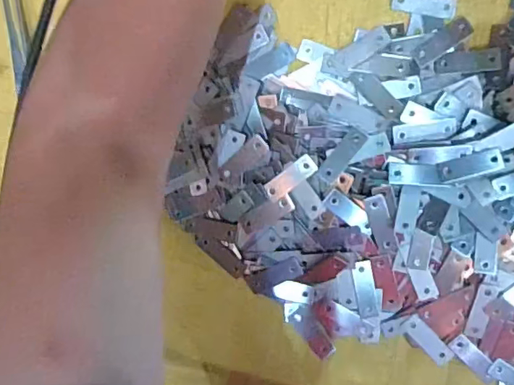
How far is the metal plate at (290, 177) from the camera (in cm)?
30.6
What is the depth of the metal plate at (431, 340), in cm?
31.7
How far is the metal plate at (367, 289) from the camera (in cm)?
31.7
